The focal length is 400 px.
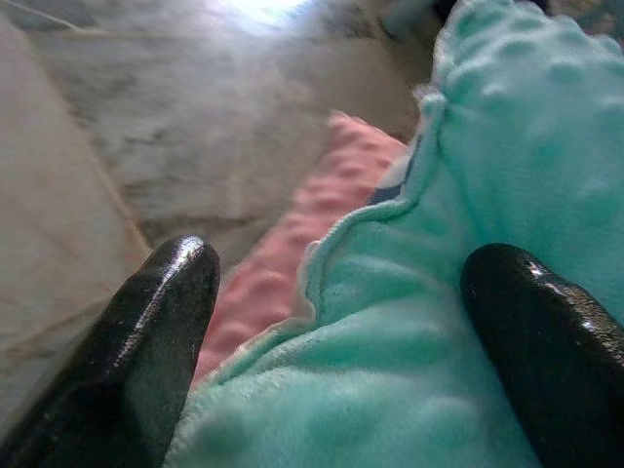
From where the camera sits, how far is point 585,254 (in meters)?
0.096

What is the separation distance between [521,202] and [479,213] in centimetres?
1.1

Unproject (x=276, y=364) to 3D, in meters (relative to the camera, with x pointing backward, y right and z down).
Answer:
(-0.084, -0.009, 0.027)

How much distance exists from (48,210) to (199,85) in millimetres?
300

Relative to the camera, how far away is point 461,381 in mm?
84

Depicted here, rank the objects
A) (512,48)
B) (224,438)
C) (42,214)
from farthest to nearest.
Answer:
(42,214) > (512,48) > (224,438)

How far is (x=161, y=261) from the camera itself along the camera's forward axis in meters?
0.082

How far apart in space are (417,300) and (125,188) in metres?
0.463

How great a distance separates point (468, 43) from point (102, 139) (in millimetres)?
460

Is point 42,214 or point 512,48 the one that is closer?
point 512,48

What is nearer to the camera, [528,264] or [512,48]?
[528,264]

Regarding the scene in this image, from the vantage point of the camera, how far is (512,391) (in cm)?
7.9

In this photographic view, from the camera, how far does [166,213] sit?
49.8 centimetres

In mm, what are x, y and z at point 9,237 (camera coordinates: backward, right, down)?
(-382, -297, 2)

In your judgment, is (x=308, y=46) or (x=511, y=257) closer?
(x=511, y=257)

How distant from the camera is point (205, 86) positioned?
616 millimetres

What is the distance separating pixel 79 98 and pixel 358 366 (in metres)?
0.532

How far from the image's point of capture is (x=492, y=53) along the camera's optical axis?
5.20 inches

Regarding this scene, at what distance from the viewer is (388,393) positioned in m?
0.077

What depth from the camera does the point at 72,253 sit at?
41.3 centimetres

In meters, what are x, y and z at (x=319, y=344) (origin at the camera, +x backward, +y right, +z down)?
(-0.086, 0.000, 0.024)

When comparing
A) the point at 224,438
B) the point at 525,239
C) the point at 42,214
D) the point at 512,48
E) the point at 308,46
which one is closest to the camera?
the point at 224,438

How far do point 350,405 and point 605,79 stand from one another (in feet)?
0.371
